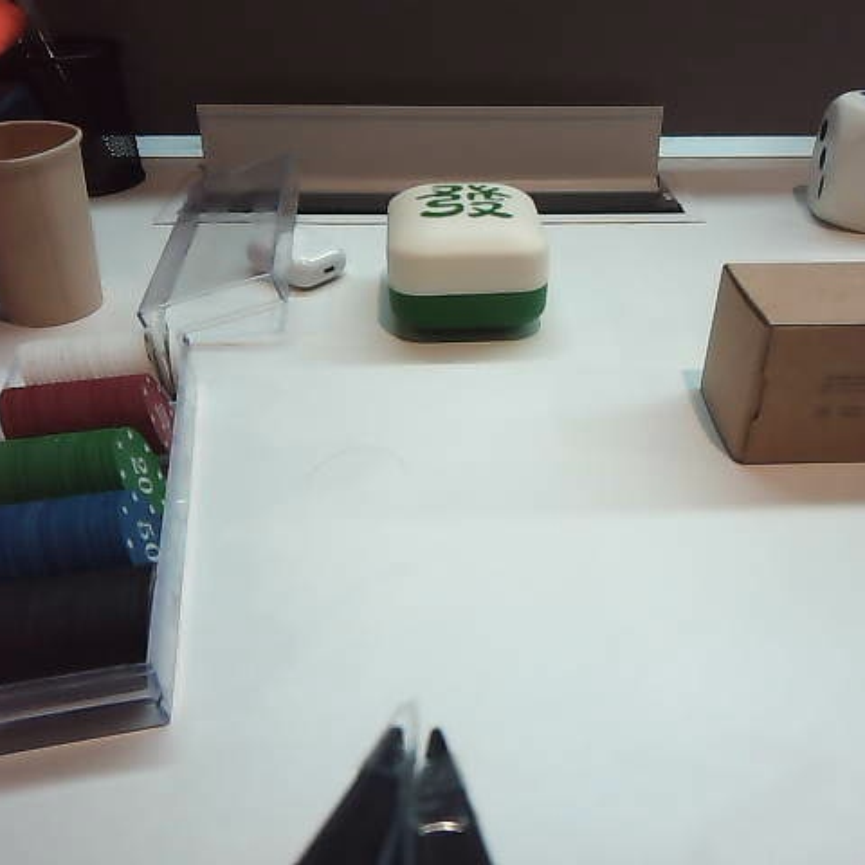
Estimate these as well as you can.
Teleop check — nudging the hand 20 cm forward, would it still be short of the paper cup? -> yes
By how much, and which way, is the paper cup off to the side of the gripper in cm? -> left by 22.9 cm
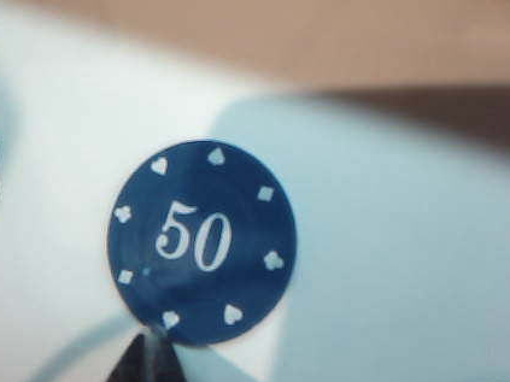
Teleop check — nudging the hand 4 cm forward, would it still be short of the blue chip? -> no
By how much, and which way, is the blue chip off to the side of the gripper in cm? -> right by 0.8 cm
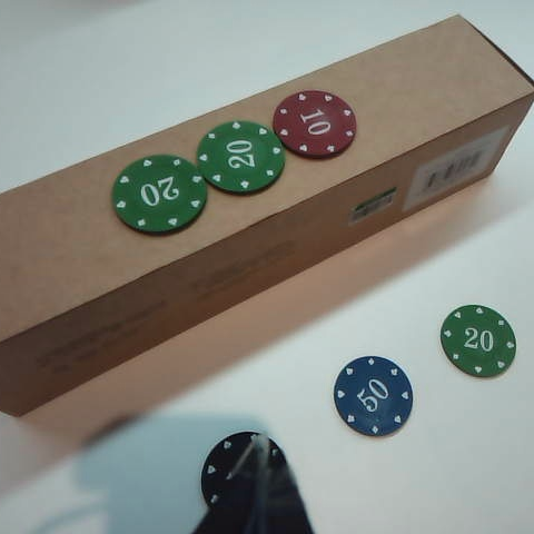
Teleop check — nudging the hand 30 cm forward, would it still be short of the red chip at pixel x=315, y=122? -> no
By how much, and which way, is the rectangular box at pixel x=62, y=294 off to the side of the gripper in cm? -> left by 8.7 cm
